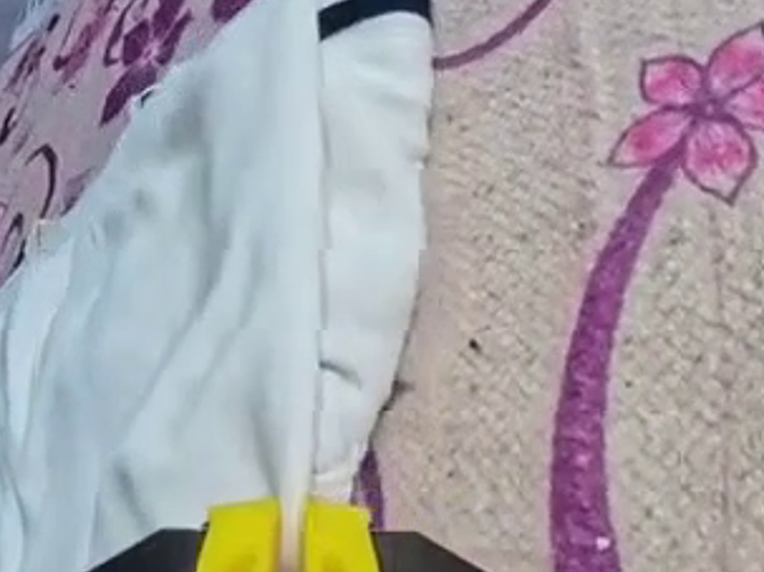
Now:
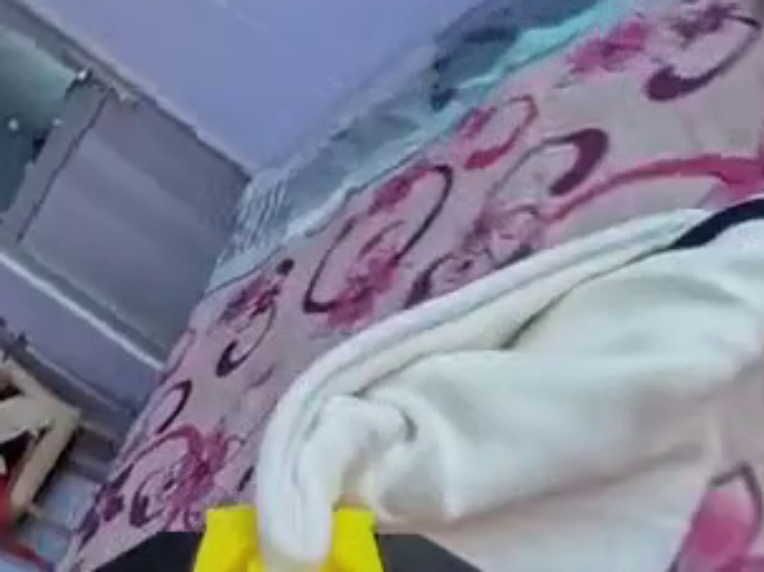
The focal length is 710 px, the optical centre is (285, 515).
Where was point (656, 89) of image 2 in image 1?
out of view
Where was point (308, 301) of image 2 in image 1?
[57, 57]
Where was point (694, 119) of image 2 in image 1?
out of view
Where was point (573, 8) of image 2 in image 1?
out of view
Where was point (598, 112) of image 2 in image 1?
out of view
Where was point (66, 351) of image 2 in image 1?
out of view
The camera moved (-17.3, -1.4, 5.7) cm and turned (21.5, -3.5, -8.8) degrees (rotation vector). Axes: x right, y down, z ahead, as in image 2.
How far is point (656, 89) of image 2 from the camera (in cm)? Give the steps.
Same point in image 1: out of view, so can't triangulate
Depth by eye: about 45.3 cm
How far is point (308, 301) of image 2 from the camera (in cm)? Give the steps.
Same point in image 1: (57, 57)
Lens distortion: too large to triangulate
Depth by eye: about 78.5 cm
